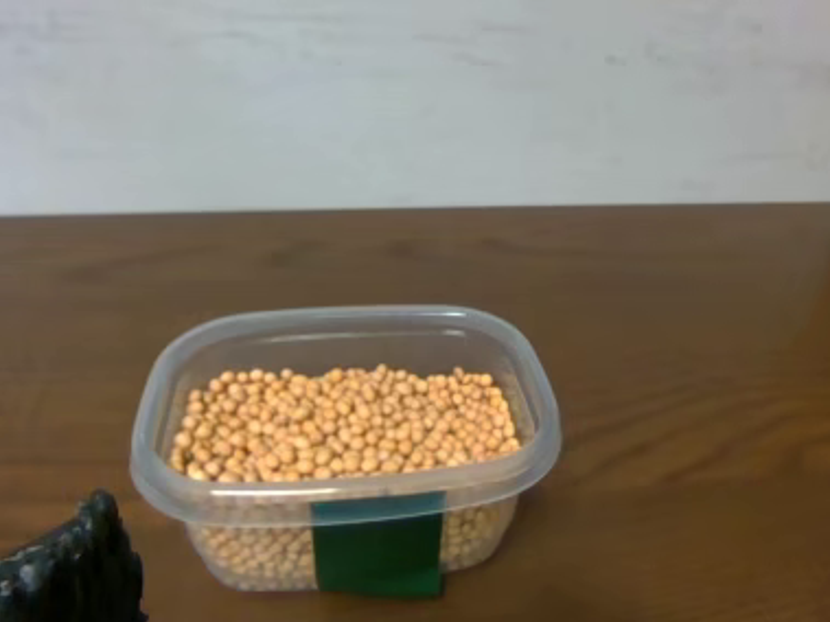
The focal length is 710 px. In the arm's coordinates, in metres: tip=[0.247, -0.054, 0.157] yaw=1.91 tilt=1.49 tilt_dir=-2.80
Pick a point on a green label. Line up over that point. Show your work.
Green label: at (377, 553)
Where the gripper would land: below the picture
Offset right in the picture ~ -0.032 m
Offset up in the picture ~ 0.119 m
Picture right, in the arm's axes = (cos(yaw), sin(yaw)) = (cos(1.91), sin(1.91)) = (-0.333, 0.943)
Picture up, in the arm's axes = (-sin(yaw), cos(yaw)) = (-0.943, -0.333)
Move = offset right * picture right + offset up * picture up = -0.032 * (-0.333, 0.943) + 0.119 * (-0.943, -0.333) = (-0.102, -0.070) m
Goal = tip + move = (0.247, -0.054) + (-0.102, -0.070) = (0.145, -0.124) m
Distance to move = sqrt((-0.102)**2 + (-0.070)**2) = 0.124 m
Lined up before moving (within 0.02 m)? 0.124 >= 0.02, so no
